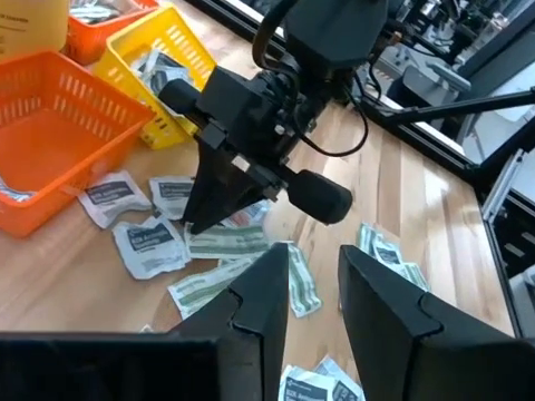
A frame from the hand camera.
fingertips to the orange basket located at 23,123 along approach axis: 9.0 inches
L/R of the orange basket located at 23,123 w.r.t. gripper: left
